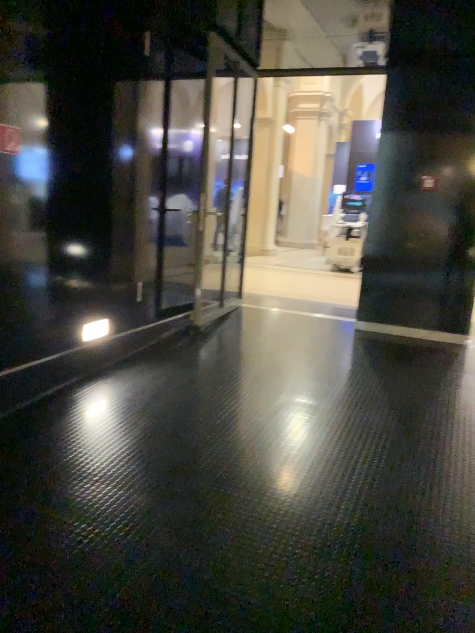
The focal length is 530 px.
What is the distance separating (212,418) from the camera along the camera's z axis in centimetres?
323

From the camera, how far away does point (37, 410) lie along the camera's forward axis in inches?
127

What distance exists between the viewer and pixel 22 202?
3.01 metres

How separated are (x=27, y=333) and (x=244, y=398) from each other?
144 cm

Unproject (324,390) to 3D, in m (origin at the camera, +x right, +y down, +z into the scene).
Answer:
(0.62, 0.57, 3.72)

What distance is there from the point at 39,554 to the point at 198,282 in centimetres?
316

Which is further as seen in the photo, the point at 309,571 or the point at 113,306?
the point at 113,306

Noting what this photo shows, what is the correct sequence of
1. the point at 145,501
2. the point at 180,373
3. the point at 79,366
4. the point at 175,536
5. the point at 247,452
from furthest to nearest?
the point at 180,373
the point at 79,366
the point at 247,452
the point at 145,501
the point at 175,536

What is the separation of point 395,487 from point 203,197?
302 centimetres

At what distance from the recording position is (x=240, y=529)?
2.22 metres

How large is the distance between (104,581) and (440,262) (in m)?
3.99

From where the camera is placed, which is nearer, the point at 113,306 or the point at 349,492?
the point at 349,492

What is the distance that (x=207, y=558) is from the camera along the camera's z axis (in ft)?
6.63

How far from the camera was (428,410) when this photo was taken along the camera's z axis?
343 cm

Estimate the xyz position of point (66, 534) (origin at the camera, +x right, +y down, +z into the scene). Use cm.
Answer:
(-69, 91, 213)

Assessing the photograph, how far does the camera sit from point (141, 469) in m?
2.63

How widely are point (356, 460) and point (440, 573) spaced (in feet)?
2.68

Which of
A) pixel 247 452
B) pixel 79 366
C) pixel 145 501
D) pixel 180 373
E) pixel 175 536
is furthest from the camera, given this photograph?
pixel 180 373

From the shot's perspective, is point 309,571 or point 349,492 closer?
point 309,571

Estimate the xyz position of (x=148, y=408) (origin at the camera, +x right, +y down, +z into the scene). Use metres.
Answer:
(-0.55, 0.62, 3.32)

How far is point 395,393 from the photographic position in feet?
12.2

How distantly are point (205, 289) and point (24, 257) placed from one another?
2.09 metres

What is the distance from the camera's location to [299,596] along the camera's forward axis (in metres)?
1.85
